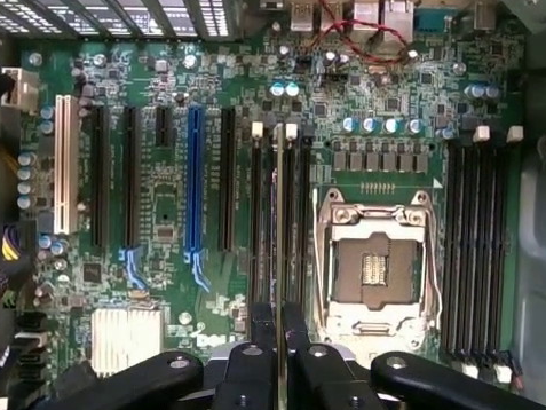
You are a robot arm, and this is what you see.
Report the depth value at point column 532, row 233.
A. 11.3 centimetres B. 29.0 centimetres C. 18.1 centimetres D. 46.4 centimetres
B
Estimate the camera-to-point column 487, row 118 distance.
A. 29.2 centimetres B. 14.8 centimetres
A
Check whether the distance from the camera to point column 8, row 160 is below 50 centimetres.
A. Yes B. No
A
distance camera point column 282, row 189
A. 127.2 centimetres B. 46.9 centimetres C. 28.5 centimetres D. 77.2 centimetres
C
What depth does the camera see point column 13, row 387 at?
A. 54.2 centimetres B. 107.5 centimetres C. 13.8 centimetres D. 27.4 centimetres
D
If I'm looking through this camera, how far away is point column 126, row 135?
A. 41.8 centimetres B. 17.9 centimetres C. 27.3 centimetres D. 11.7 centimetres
C
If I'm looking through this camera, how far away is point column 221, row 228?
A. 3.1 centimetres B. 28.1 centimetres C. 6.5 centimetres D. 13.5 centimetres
B
